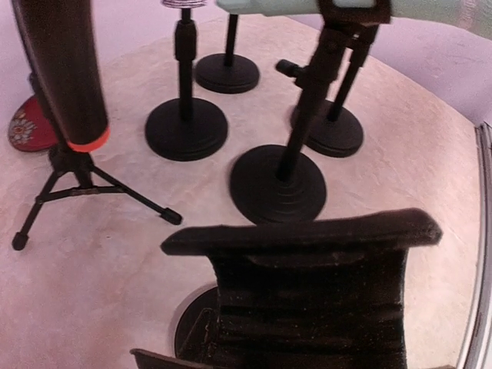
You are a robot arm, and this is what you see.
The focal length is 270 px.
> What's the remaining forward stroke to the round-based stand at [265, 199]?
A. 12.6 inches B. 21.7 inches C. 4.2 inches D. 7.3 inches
D. 7.3 inches
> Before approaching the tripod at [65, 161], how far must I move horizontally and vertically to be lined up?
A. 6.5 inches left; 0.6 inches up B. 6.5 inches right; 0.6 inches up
A. 6.5 inches left; 0.6 inches up
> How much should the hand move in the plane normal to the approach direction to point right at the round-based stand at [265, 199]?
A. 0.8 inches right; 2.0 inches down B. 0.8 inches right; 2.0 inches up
A. 0.8 inches right; 2.0 inches down
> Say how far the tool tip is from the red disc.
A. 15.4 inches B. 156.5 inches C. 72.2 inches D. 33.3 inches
A. 15.4 inches
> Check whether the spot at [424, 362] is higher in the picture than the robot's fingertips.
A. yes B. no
B. no
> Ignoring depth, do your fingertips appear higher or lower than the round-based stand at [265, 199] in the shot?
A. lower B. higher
A. lower
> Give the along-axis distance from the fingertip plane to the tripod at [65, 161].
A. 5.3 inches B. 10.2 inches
A. 5.3 inches
